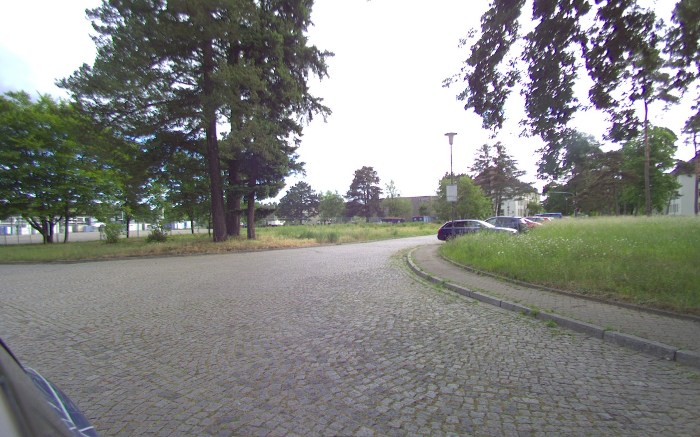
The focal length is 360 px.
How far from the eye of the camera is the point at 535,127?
24.5 ft

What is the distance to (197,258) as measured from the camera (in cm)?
1849

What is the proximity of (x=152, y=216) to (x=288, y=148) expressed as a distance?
922 inches

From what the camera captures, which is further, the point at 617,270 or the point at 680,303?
the point at 617,270

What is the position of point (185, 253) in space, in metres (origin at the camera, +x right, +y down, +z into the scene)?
(-8.39, 1.85, 19.18)

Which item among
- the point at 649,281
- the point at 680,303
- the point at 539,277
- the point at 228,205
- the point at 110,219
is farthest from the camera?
the point at 110,219

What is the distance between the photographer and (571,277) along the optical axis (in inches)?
304

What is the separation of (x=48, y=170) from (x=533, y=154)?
32.0m

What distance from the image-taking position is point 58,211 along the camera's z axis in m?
28.3

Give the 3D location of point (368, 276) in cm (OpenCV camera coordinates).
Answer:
(69, 169, 1071)

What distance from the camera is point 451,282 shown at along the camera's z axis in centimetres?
913

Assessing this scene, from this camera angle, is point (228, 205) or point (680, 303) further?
point (228, 205)

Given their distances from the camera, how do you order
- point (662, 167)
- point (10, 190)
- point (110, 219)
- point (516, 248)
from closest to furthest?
point (516, 248) < point (10, 190) < point (110, 219) < point (662, 167)

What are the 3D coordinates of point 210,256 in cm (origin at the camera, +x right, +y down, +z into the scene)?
(-713, 205, 1931)

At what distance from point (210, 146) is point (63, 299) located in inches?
561

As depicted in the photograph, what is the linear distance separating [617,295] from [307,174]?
26.1 metres

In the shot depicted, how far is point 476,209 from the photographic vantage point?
75.5 meters

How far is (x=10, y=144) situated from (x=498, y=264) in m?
32.9

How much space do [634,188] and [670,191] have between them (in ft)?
18.6

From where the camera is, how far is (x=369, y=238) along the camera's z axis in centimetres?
2919

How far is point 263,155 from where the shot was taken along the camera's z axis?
19.6 m

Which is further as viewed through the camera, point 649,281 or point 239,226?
point 239,226

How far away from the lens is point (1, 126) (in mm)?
25302
